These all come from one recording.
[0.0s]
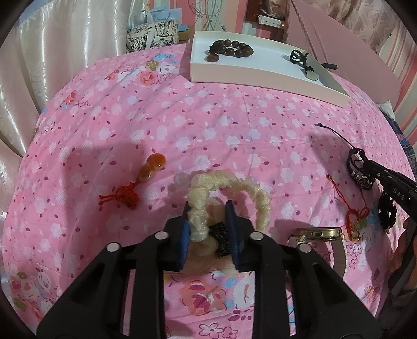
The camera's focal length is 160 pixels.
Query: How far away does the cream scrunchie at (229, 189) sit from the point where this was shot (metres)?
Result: 0.135 m or so.
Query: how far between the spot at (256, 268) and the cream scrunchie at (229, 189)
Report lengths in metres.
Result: About 0.079 m apart.
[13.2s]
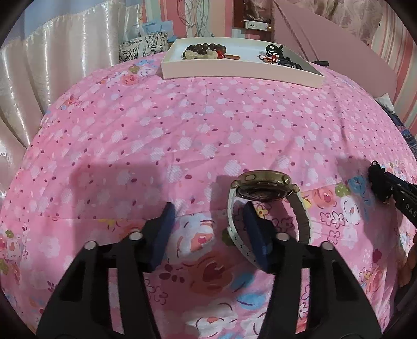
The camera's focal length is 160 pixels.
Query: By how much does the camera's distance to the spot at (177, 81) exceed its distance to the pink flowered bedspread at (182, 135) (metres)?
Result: About 0.079 m further away.
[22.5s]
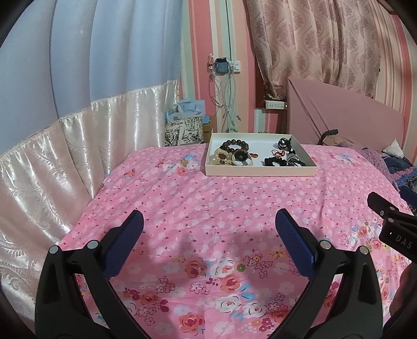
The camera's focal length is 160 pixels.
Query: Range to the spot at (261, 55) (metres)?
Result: Somewhere near 0.872 m.
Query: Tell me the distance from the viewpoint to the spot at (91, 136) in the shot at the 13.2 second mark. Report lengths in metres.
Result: 0.170 m.
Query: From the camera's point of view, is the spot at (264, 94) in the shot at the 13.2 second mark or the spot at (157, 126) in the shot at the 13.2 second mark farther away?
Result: The spot at (264, 94) in the shot at the 13.2 second mark is the more distant one.
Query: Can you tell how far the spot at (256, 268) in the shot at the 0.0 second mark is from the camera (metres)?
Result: It's 0.061 m away.
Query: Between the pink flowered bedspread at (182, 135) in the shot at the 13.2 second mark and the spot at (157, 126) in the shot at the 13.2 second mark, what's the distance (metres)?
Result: About 0.036 m.
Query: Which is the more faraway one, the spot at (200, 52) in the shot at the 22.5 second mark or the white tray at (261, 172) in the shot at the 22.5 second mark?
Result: The more distant is the spot at (200, 52) in the shot at the 22.5 second mark.
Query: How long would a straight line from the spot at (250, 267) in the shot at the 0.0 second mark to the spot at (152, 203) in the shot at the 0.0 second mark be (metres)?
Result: Looks like 0.097 m.
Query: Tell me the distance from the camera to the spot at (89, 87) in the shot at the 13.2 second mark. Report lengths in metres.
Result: The camera is 0.259 m from the spot at (89, 87) in the shot at the 13.2 second mark.
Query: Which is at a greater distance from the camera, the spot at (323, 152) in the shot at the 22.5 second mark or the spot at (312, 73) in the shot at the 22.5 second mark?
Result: The spot at (312, 73) in the shot at the 22.5 second mark lies farther out.
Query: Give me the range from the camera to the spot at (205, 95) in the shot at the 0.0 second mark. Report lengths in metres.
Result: I'd estimate 0.209 m.
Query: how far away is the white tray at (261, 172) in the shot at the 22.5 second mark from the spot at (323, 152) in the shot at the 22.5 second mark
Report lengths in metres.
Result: About 0.320 m, straight-line.
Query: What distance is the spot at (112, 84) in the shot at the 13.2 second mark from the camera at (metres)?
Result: Depth: 0.223 m.
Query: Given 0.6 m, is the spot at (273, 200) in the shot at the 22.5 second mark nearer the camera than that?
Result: Yes.
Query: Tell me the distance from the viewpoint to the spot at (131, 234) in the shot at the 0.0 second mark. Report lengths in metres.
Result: About 0.114 m from the camera.
